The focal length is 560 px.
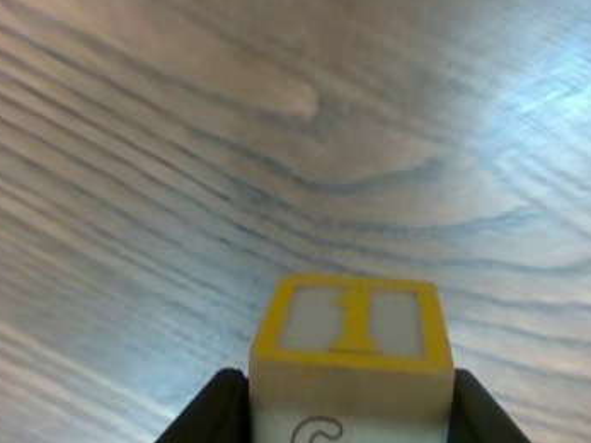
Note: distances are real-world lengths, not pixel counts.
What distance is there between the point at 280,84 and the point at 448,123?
0.162 ft

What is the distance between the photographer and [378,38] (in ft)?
0.491

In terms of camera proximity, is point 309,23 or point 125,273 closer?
point 309,23

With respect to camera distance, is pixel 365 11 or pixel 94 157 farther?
pixel 94 157

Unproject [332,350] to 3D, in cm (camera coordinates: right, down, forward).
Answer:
(0.6, 1.9, 8.4)

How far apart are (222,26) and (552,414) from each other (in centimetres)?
15.9

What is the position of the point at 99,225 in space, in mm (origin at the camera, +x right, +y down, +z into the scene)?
(-62, 1, 182)

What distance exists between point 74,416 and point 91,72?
0.124m

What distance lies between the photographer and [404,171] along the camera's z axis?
0.525 ft

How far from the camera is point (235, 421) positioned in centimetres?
8.5

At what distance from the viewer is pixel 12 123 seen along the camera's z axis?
175 mm

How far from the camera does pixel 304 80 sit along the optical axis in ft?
0.513

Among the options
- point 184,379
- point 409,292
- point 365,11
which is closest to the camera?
point 409,292

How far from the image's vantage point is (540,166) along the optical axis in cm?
15.3

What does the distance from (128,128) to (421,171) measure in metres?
0.089

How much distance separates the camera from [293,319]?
0.092 metres

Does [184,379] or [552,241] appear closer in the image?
[552,241]

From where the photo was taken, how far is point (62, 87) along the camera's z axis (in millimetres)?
169

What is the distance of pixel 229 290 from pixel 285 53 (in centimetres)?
7.6

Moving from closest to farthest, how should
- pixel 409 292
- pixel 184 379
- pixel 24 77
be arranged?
pixel 409 292, pixel 24 77, pixel 184 379

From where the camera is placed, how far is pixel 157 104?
166mm

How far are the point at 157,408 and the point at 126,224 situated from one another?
6.9 cm

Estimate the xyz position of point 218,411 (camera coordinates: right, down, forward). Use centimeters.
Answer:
(-1.1, 2.7, 8.1)
